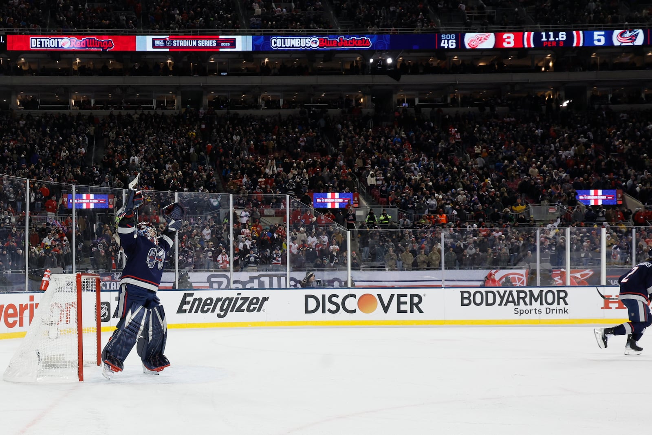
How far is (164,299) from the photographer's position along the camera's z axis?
14531 mm

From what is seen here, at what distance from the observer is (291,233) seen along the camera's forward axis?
15.0 meters

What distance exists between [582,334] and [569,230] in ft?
9.23

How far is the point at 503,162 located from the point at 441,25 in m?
11.0

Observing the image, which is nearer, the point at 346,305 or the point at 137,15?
the point at 346,305

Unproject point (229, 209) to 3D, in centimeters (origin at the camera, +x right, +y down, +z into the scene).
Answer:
(-200, -16, 1456)

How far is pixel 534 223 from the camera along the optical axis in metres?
21.2

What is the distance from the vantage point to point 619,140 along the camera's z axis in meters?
29.2

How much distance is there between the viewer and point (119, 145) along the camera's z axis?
2675 cm

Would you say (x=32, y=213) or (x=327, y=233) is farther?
(x=327, y=233)

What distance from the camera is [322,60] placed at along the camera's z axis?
121 ft

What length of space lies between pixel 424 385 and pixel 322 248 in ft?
24.8

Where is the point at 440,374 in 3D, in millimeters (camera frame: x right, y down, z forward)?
(1392, 1916, 8578)

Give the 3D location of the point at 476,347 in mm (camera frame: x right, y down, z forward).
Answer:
(2423, 2104, 11367)

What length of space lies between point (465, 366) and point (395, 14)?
28.2 meters

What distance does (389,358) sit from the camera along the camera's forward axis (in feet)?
33.0

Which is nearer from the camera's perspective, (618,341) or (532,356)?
(532,356)

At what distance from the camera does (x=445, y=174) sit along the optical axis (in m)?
25.7

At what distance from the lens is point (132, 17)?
3366 centimetres

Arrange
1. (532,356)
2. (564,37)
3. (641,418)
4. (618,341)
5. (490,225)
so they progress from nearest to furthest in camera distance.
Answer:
(641,418) → (532,356) → (618,341) → (490,225) → (564,37)

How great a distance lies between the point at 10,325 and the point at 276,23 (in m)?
23.6

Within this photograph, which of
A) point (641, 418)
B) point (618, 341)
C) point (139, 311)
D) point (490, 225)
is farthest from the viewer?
point (490, 225)

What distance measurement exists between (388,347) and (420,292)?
4281 mm
